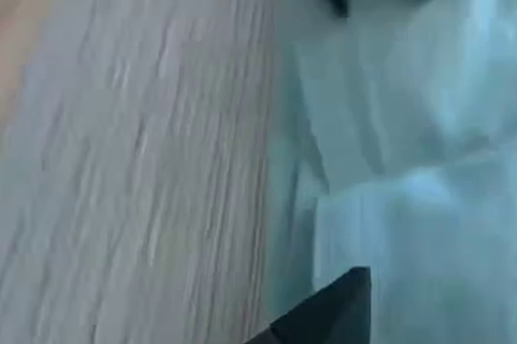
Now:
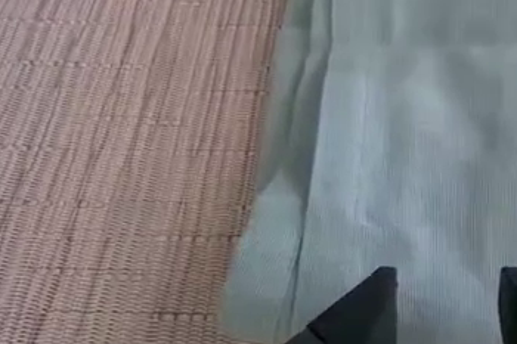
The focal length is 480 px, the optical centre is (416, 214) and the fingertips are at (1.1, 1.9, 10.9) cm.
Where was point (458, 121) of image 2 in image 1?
[460, 212]
